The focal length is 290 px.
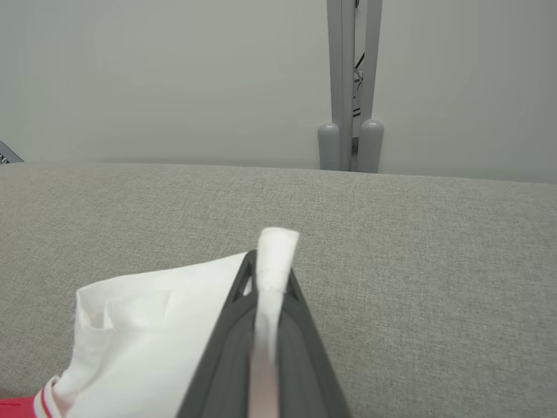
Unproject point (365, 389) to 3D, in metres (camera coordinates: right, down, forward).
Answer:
(0.044, 0.093, 0.141)

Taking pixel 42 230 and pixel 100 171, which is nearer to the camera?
pixel 42 230

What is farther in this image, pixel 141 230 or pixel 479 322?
pixel 141 230

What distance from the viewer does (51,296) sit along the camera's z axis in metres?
0.222

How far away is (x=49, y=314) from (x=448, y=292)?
11.38 inches

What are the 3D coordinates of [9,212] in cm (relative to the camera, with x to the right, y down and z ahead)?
(-34.8, 0.3, 34.3)

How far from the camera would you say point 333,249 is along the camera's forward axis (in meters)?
0.205

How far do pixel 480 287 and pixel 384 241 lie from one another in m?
0.060

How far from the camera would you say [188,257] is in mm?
224

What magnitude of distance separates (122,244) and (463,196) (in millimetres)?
290

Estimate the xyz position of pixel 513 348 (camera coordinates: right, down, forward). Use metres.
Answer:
(0.121, 0.072, 0.146)

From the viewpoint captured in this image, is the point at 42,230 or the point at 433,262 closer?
the point at 433,262

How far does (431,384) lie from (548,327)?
7.2 centimetres

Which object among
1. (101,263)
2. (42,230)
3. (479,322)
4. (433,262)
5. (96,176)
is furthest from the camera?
(96,176)

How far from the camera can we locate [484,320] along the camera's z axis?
0.516 ft

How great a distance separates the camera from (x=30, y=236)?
0.954 ft

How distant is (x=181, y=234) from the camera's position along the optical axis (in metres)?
0.245

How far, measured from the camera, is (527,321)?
0.154 meters

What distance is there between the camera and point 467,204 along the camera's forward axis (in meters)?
0.223

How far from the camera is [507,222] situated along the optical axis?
20.4 cm

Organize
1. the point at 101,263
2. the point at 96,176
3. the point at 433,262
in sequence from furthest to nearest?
the point at 96,176 → the point at 101,263 → the point at 433,262
